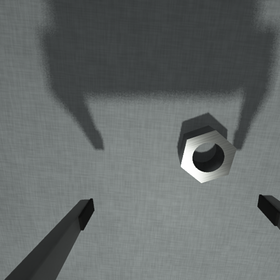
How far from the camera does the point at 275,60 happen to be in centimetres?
11.5

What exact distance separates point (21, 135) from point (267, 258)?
0.900 feet

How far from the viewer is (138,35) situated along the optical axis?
0.413ft

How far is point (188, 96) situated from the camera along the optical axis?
13.1 cm

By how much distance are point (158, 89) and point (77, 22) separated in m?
0.078

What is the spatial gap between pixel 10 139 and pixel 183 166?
6.20 inches

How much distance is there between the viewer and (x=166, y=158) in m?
0.148

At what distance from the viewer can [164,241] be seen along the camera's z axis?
0.172 metres

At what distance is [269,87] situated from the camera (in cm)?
12.0

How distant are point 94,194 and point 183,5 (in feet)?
0.579

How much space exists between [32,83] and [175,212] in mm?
172

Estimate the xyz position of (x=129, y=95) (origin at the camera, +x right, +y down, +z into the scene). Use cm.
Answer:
(-0.8, -3.7, 13.8)

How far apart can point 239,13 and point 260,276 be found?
0.845 feet

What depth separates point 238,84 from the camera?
0.123 metres

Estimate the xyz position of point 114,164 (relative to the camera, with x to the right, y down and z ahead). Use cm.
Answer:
(-2.3, 2.3, 15.7)

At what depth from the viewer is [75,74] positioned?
141 mm

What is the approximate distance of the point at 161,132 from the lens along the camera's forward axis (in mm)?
142

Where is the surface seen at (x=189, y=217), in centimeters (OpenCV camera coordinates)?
(5.0, 7.8, 16.1)
